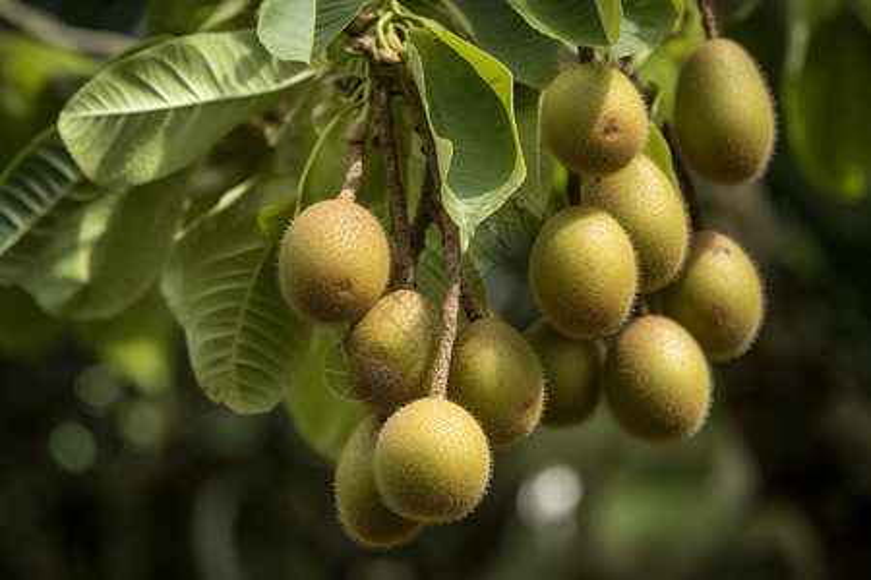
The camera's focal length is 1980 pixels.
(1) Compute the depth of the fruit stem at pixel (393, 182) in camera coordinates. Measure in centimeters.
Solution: 79.3 cm
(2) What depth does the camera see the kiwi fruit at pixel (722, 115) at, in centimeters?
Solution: 87.5 cm
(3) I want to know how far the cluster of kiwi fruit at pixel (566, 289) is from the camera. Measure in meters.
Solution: 0.790 m
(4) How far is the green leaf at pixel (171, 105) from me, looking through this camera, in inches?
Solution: 35.4 in
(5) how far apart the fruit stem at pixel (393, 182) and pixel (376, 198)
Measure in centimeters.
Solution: 12.4 cm
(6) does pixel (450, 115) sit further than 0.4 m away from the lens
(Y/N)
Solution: Y
